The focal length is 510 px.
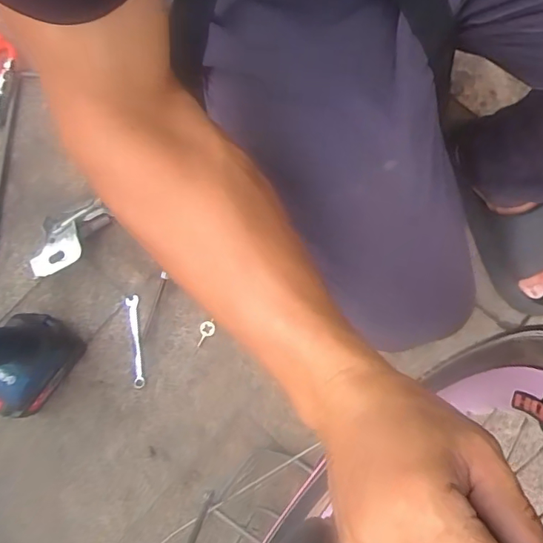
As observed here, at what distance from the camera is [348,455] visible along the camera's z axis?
226mm

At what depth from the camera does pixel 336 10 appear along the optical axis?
0.370m

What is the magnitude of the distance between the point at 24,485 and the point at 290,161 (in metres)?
0.496

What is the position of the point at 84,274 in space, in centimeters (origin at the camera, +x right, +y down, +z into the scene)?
(-23.4, 0.4, 64.1)

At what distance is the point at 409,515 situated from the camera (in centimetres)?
19.0

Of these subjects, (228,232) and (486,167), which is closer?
(228,232)

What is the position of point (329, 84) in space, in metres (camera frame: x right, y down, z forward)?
(0.043, -0.140, 0.384)

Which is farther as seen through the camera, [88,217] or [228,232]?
[88,217]

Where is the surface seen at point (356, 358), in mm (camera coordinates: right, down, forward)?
(42, 43, 251)

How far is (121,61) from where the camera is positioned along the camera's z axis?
0.245 meters

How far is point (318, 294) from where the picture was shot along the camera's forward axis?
0.270 meters

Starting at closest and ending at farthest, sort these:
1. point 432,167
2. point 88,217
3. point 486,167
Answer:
point 432,167, point 486,167, point 88,217

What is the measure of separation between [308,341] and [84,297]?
45.6 centimetres

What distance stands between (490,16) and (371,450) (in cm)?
31.6

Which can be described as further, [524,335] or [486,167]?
[486,167]

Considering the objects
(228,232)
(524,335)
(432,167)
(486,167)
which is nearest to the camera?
(228,232)

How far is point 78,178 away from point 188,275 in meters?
0.446

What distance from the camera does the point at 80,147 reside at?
27.8 centimetres

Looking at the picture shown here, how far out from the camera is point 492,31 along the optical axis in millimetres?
367

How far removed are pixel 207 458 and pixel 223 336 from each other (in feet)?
0.476

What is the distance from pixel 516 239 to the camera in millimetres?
610

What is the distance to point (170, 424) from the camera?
0.620 meters

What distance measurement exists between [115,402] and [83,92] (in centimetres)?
45.5
